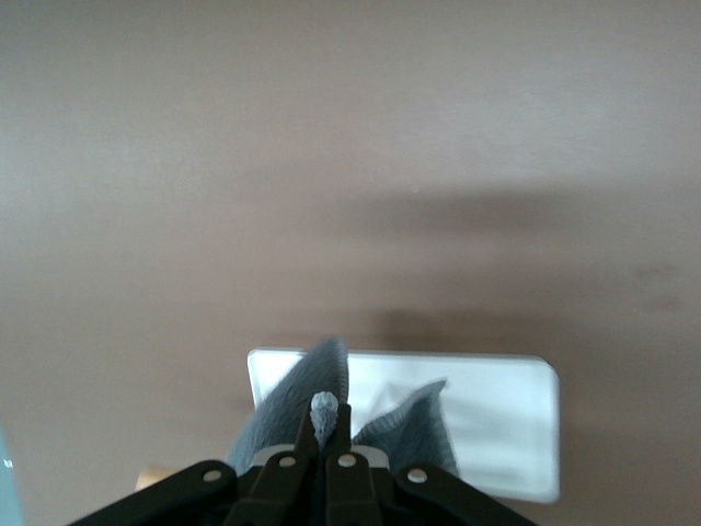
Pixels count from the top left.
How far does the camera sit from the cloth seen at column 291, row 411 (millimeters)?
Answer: 185
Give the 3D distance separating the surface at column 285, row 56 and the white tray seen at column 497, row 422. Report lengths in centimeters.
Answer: 30.1
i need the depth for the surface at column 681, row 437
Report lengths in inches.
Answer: 10.6
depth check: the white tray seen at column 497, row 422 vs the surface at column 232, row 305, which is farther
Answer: surface at column 232, row 305
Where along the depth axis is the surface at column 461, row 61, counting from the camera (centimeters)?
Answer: 26.3
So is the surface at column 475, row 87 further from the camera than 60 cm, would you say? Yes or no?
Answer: No
